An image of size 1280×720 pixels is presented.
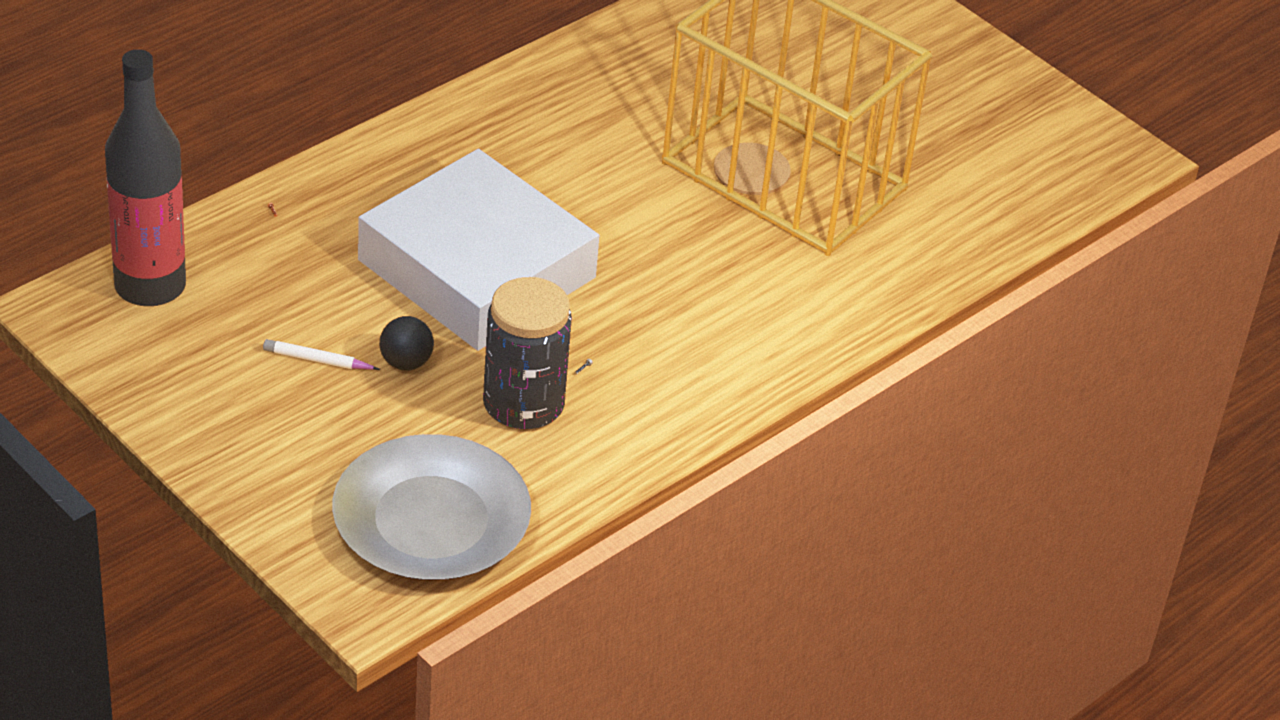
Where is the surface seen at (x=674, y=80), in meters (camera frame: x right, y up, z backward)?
(0.038, 0.309, -3.177)

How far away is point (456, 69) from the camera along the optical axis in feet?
15.174

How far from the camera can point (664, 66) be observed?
3392 millimetres

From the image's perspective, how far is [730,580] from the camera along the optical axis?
284.5 cm

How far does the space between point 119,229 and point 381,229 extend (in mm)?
277

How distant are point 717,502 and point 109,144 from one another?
2.393ft

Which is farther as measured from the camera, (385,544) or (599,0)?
(599,0)

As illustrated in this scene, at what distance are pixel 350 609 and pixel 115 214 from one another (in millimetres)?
513

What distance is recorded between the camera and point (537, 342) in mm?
2852

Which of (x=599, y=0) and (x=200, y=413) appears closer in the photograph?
(x=200, y=413)

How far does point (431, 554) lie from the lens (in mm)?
2802

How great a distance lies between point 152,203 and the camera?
9.622 feet

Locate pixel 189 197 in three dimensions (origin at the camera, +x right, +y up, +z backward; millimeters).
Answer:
(-683, 246, -4352)

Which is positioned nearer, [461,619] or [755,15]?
[461,619]

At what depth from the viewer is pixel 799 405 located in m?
2.998

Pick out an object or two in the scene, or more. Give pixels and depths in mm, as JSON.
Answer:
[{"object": "jar", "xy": [527, 353], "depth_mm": 2859}, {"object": "coaster", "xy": [752, 168], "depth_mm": 3263}]

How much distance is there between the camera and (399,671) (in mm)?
3716

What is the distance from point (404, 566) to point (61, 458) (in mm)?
1300
